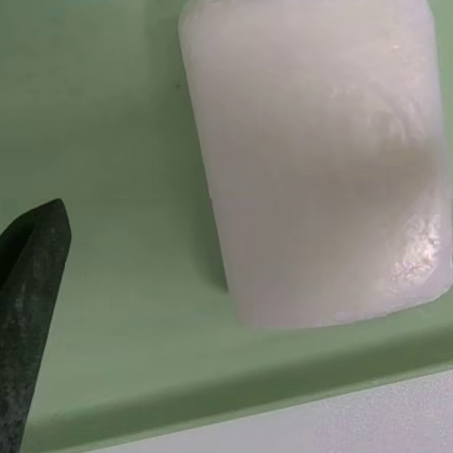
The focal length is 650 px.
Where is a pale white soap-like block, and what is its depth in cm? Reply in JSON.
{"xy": [309, 49], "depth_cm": 14.9}
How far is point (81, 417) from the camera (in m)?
0.204
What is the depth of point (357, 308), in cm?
16.7
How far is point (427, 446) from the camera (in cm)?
21.4
